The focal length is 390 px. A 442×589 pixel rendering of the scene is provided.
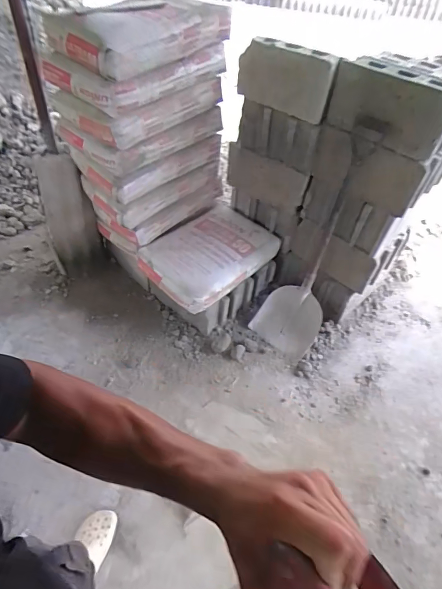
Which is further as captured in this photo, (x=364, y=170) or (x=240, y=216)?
(x=240, y=216)

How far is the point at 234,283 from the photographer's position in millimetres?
1644

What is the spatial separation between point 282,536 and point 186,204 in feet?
5.23

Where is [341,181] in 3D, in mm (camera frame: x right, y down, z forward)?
(464, -435, 1501)

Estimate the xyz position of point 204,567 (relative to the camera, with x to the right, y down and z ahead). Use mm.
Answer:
(-50, 820, 1173)

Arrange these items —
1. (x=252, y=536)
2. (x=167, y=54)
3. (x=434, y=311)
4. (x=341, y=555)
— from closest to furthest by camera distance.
(x=341, y=555) → (x=252, y=536) → (x=167, y=54) → (x=434, y=311)

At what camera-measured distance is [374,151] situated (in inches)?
54.04

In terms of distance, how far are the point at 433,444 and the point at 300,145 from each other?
4.110ft

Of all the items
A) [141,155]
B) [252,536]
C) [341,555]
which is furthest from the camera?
[141,155]

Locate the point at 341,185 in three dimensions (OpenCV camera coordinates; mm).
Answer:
(465, -421, 1505)

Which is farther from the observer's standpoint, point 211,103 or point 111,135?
point 211,103

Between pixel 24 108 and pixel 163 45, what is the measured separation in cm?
153.7

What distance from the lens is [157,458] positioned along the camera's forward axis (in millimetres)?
332

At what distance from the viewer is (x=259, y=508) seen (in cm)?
25.4

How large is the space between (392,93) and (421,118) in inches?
4.71

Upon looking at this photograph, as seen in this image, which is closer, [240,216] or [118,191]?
[118,191]

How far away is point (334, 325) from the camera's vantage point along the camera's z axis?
175.7 cm

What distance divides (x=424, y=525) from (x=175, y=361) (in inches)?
41.49

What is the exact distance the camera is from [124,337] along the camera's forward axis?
171.3 cm

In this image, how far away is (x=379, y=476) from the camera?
138.1 cm

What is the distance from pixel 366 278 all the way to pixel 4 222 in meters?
1.89

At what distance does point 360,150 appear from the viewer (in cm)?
139.7

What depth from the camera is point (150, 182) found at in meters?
1.53
